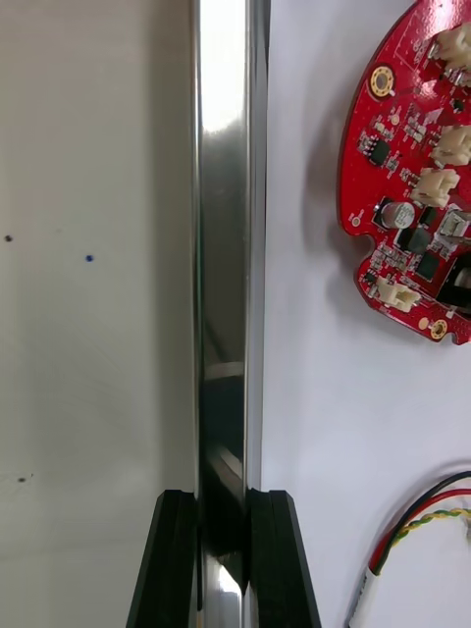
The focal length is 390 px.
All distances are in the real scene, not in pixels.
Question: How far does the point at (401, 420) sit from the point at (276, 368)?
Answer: Around 4.9 centimeters.

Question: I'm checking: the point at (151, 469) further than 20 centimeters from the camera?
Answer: No.

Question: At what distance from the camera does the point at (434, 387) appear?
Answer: Around 12.6 centimeters.

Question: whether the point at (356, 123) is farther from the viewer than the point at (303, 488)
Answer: No.

